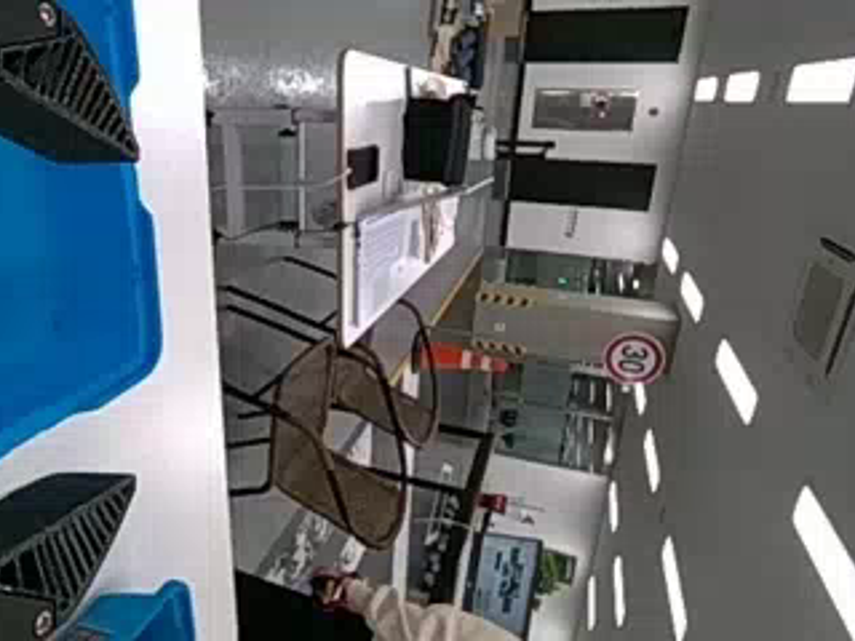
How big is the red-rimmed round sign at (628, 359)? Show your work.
Actual size ≈ 44.2 cm
Opposite edges: (605, 359), (663, 359)
Size in pixels = 663 - 605 = 58 px
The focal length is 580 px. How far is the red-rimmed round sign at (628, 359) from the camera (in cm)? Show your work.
Distance from the camera = focal length * actual size / size in pixels = 580 * 44.2 / 58 = 442.0 cm
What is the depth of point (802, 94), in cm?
441.9
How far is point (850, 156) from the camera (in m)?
3.600
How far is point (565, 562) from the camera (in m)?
9.248
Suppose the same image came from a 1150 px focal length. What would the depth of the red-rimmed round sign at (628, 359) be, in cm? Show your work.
Distance from the camera = focal length * actual size / size in pixels = 1150 * 44.2 / 58 = 876.4 cm
